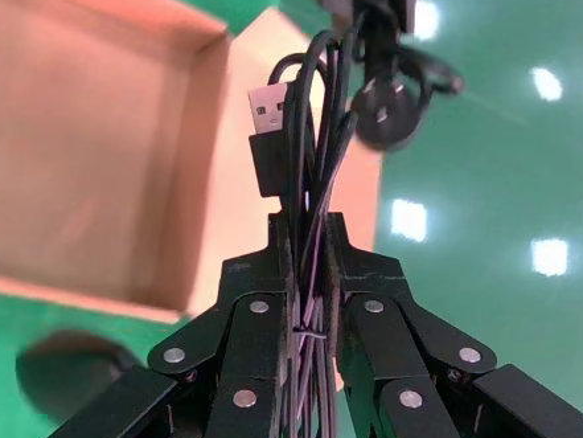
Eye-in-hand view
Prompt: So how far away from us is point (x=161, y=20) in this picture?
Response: 459 mm

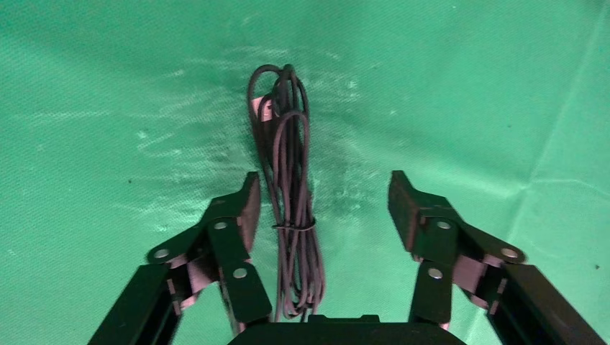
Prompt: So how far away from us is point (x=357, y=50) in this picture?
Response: 161 mm

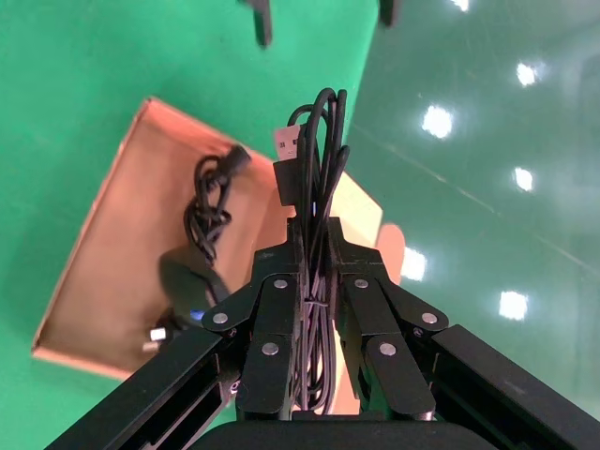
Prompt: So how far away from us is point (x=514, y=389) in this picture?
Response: 81 mm

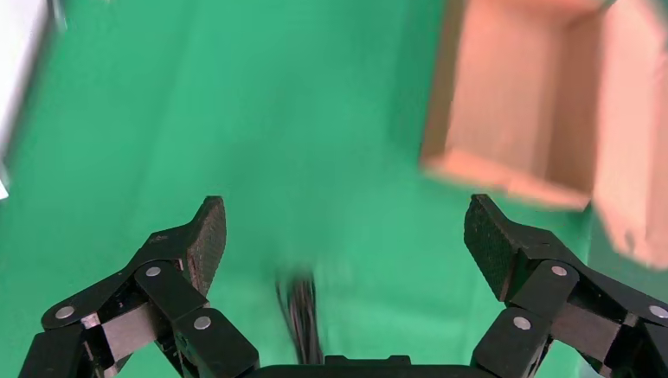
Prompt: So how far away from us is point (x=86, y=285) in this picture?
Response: 278 mm

